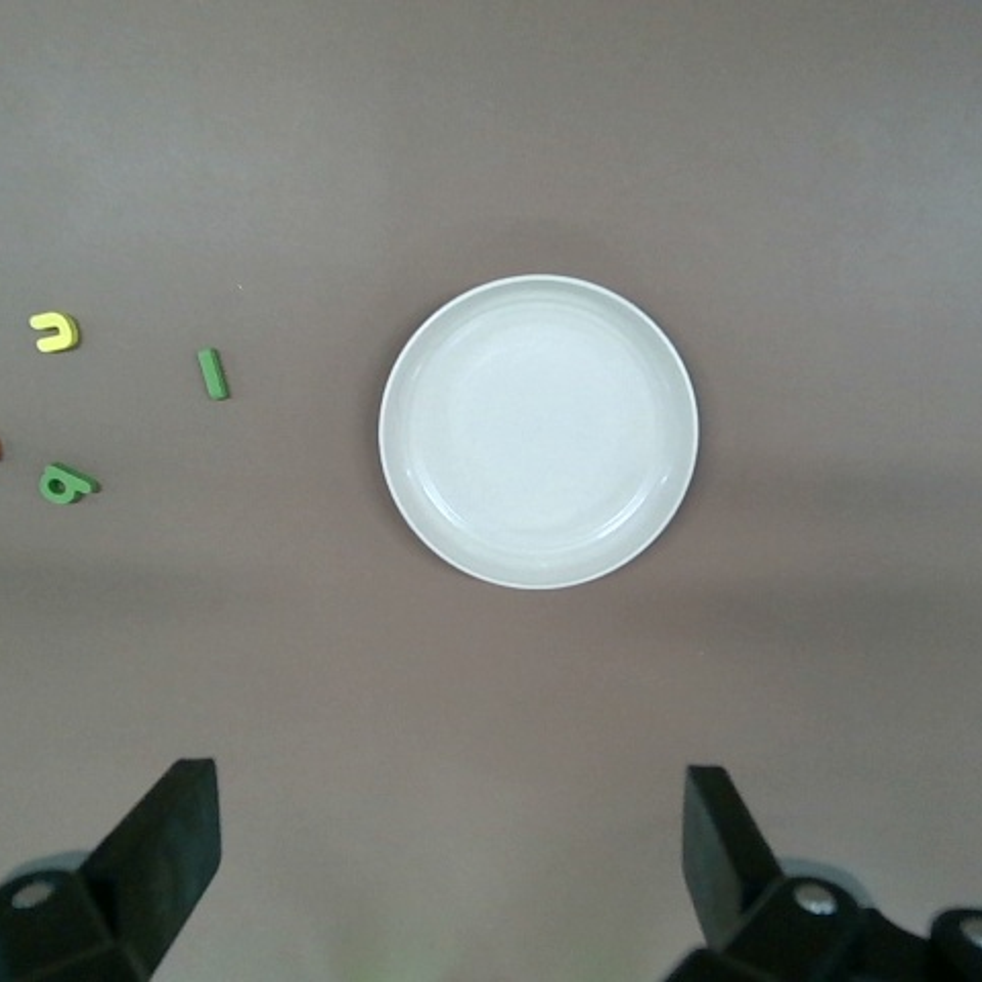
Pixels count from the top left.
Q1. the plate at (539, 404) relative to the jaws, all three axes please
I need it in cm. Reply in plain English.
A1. 3.2 centimeters right, 7.7 centimeters up and 35.6 centimeters forward to get there.

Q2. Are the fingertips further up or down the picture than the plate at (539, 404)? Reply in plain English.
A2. The fingertips are further down in the picture.

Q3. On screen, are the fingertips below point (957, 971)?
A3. No.

